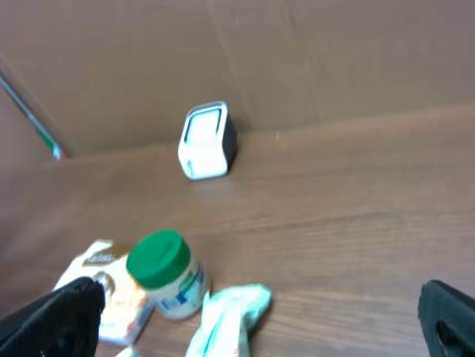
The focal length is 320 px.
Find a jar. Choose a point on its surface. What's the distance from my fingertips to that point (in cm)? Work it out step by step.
Where the fingertips would meet: pixel (266, 295), depth ≈ 9.5 cm
Jar: pixel (165, 269), depth ≈ 32.1 cm
Forward = object depth - fingertip depth = 32.1 - 9.5 = 22.6 cm
Right of the fingertips ≈ -10.1 cm
Down from the fingertips ≈ 5.7 cm
Distance = sqrt(forward^2 + right^2 + down^2) = sqrt(22.6^2 + (-10.1)^2 + 5.7^2) = 25.4 cm
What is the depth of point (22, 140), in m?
0.989
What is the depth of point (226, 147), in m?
0.585
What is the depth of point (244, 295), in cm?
32.6
